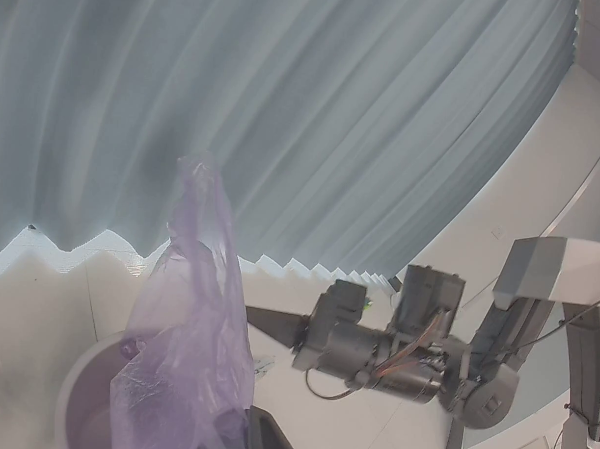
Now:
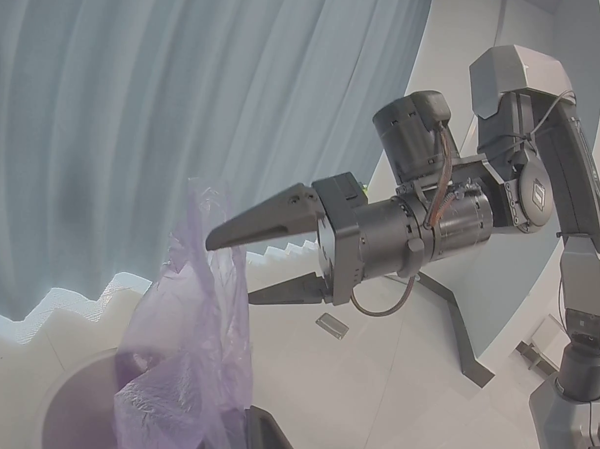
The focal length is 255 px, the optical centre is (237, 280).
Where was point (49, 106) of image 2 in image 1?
[172, 58]
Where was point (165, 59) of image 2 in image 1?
[298, 54]
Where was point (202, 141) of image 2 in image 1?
[300, 145]
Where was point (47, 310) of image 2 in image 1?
[94, 248]
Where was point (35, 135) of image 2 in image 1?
[148, 81]
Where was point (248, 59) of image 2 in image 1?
[375, 85]
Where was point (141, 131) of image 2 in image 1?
[249, 115]
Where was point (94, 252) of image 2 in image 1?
[160, 213]
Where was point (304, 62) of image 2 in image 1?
[424, 106]
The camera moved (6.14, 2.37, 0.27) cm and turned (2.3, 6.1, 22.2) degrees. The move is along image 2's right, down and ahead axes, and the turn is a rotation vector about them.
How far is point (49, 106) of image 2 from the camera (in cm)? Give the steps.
In image 1: (172, 58)
Lens distortion: too large to triangulate
Estimated depth ≈ 37.8 cm
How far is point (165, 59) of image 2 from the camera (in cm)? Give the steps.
In image 1: (298, 54)
Lens distortion: too large to triangulate
Estimated depth ≈ 48.2 cm
